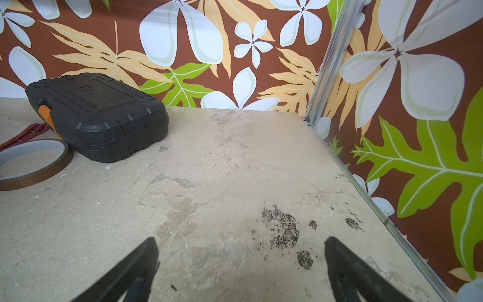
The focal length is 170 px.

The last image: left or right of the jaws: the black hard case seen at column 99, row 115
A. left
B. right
A.
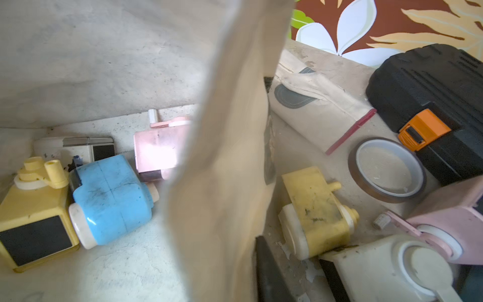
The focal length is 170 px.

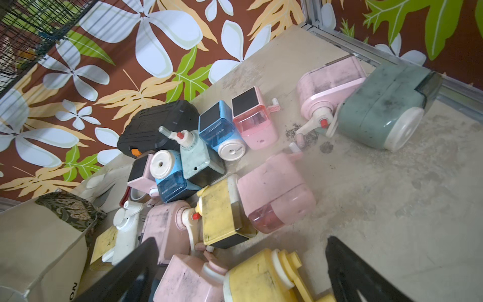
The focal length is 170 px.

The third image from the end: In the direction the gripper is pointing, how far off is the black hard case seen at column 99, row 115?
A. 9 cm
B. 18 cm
B.
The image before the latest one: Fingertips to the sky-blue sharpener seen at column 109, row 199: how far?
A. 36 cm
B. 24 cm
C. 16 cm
C.
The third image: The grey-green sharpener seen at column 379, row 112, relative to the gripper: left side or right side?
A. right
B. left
A.
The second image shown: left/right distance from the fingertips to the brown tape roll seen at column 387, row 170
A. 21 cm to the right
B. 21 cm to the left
A.
